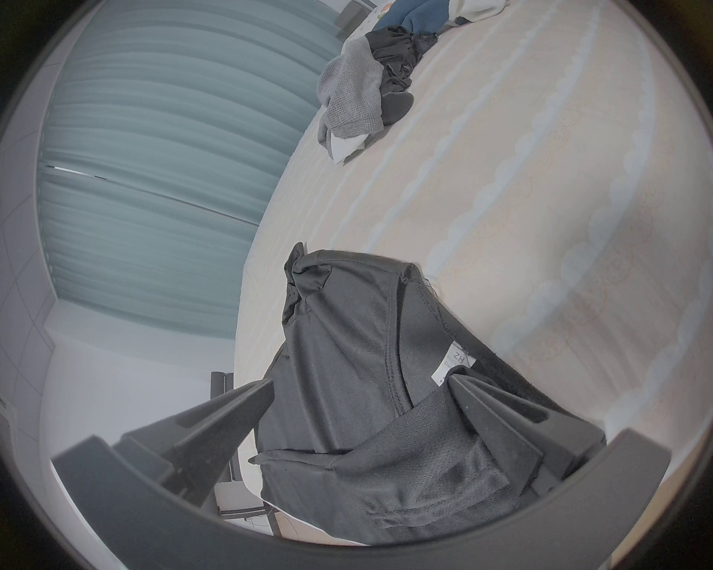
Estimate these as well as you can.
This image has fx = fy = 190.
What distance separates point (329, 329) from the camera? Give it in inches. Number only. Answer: 8.5
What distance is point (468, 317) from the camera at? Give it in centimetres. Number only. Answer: 11.7
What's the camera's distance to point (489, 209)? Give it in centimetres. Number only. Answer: 11.6
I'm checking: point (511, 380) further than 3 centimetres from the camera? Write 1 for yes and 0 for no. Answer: 1
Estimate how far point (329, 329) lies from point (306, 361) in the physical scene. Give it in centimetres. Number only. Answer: 7.6
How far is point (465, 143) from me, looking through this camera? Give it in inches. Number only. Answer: 5.4
